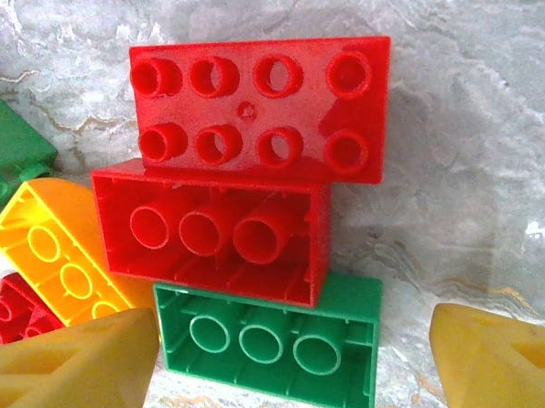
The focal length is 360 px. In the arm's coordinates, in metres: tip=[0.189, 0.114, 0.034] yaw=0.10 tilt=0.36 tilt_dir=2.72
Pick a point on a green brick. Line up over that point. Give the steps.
Green brick: pixel (271, 335)
Where the gripper would land: (296, 321)
Offset right in the image ≈ -0.009 m
Offset up in the image ≈ -0.010 m
Image right, in the arm's axes = (cos(yaw), sin(yaw)) = (cos(0.10), sin(0.10)) = (0.995, 0.100)
Image up, in the arm's axes = (-sin(yaw), cos(yaw)) = (-0.100, 0.995)
Move = offset right × image right + offset up × image up = -0.009 × (0.995, 0.100) + (-0.010) × (-0.100, 0.995) = (-0.008, -0.011) m
Target = tip + move = (0.189, 0.114) + (-0.008, -0.011) = (0.181, 0.103) m
Distance to move = √((-0.008)² + (-0.011)²) = 0.014 m
Lined up before the move (within 0.02 m)? 0.014 < 0.02, so yes
